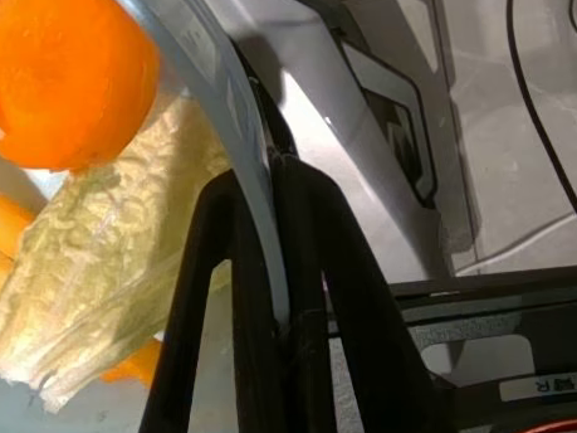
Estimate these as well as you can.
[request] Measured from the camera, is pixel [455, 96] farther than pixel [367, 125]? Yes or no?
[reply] Yes.
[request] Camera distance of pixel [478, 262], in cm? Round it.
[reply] 123 cm.
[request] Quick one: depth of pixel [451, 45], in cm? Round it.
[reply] 106 cm.
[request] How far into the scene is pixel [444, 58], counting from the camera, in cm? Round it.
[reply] 107 cm.
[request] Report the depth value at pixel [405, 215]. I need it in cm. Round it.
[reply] 92 cm.
